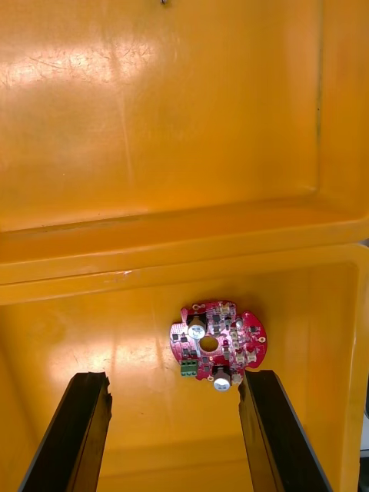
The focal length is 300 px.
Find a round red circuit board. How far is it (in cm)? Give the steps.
Position in the image: (217, 341)
Edge pixels: (173, 324), (261, 360)
Apparent size = √((261 - 173)² + (360 - 324)²) = 95 px
True size ≈ 9.1 cm
Distance from the camera = focal length · true size / apparent size = 300 · 9.1 / 95 = 28.7 cm
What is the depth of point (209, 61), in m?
0.219
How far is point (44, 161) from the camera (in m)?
0.237
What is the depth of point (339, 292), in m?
0.233
